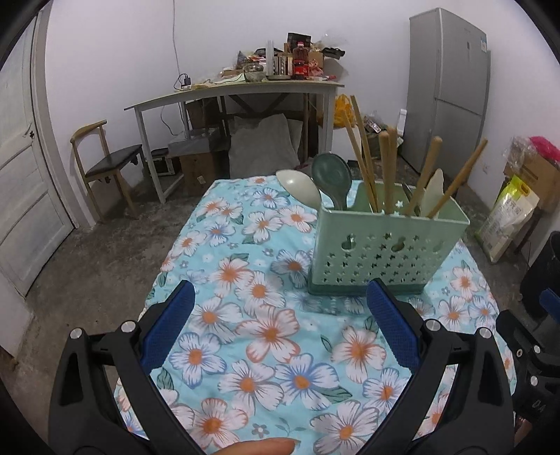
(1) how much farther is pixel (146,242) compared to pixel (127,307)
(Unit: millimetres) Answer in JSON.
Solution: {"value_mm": 328}
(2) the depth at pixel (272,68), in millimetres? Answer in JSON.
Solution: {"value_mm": 1090}
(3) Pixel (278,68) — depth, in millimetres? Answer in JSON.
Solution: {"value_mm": 1095}
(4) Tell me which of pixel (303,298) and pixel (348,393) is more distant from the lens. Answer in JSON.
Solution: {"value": "pixel (303,298)"}
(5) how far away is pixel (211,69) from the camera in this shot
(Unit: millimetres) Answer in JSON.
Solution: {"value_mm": 1789}
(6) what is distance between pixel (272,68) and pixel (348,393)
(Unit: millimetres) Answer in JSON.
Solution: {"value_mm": 1476}
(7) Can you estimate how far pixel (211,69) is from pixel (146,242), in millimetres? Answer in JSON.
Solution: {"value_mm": 1899}
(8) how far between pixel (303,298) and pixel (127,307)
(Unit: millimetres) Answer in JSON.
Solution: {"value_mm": 897}
